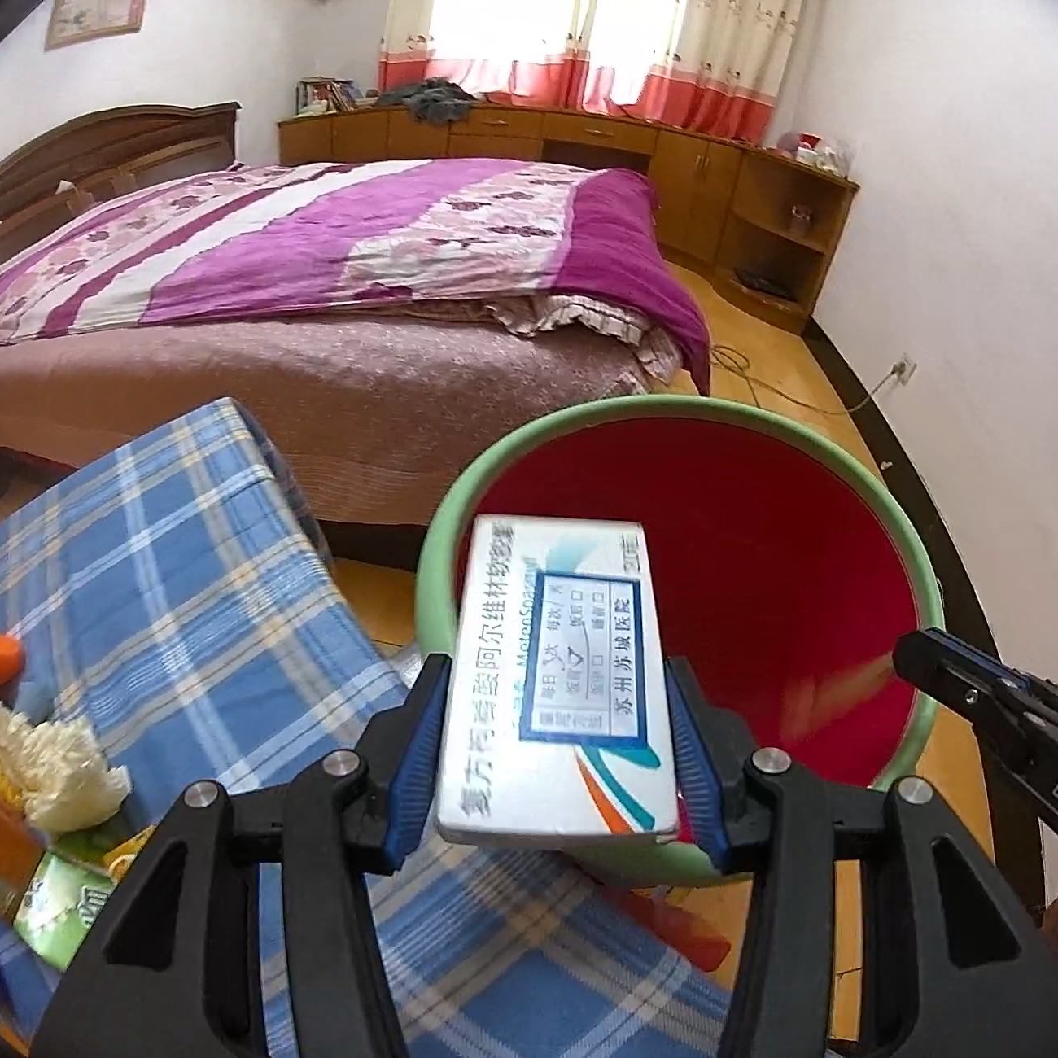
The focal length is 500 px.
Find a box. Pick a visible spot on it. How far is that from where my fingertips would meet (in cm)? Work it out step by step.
Where the fingertips would meet: at (563, 669), depth ≈ 13.1 cm
Box: at (559, 754), depth ≈ 9.6 cm
Ahead = object depth - fingertip depth = 9.6 - 13.1 = -3.5 cm
Right of the fingertips ≈ -0.1 cm
Down from the fingertips ≈ 1.0 cm
Total distance = √(ahead² + right² + down²) = √((-3.5)² + (-0.1)² + 1.0²) = 3.6 cm
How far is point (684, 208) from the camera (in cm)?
217.2
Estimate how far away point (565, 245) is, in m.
0.568
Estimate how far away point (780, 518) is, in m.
0.290
